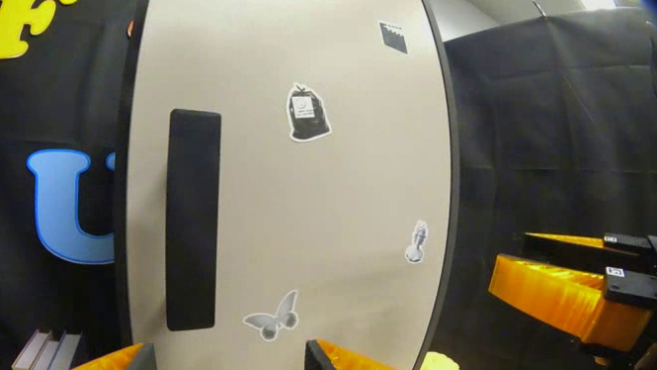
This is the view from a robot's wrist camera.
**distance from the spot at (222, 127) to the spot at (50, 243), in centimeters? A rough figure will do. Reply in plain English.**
The real-world distance between the spot at (222, 127) and the spot at (50, 243) is approximately 60 centimeters.

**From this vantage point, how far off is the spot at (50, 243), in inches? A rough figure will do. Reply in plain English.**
The camera sees the spot at (50, 243) at a depth of 19 inches.

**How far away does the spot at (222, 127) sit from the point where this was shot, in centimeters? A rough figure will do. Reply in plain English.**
The camera is separated from the spot at (222, 127) by 25 centimeters.

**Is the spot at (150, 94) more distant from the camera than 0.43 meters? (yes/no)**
No.

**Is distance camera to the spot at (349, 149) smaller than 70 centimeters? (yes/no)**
Yes.

